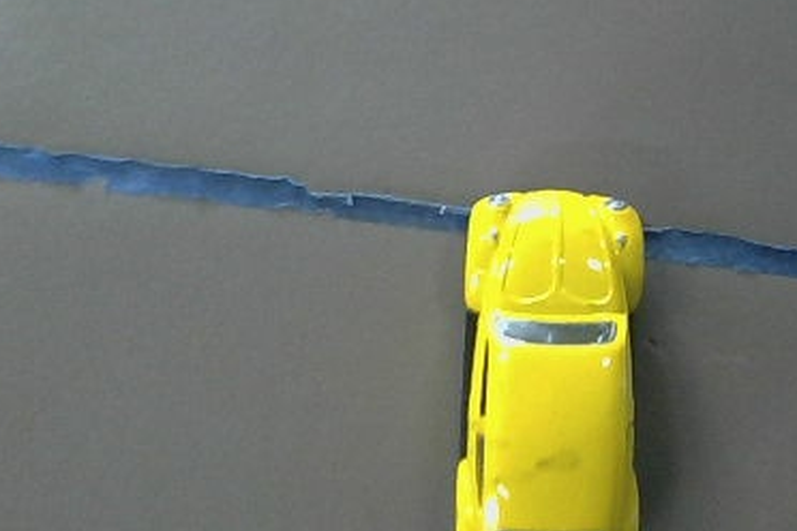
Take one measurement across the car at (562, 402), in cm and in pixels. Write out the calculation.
True size ≈ 4.3 cm
Endpoints: (464, 400), (633, 404)
Apparent size = √((633 − 464)² + (404 − 400)²) = 169 px
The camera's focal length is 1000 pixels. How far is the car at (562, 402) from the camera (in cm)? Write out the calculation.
Distance = focal length × true size ÷ apparent size = 1000 × 4.3 ÷ 169 = 25.4 cm
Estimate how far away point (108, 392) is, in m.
0.268
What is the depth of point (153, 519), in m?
0.263
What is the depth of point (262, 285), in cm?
27.6
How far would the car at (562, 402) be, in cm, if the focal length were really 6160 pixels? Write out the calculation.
Distance = focal length × true size ÷ apparent size = 6160 × 4.3 ÷ 169 = 156.7 cm
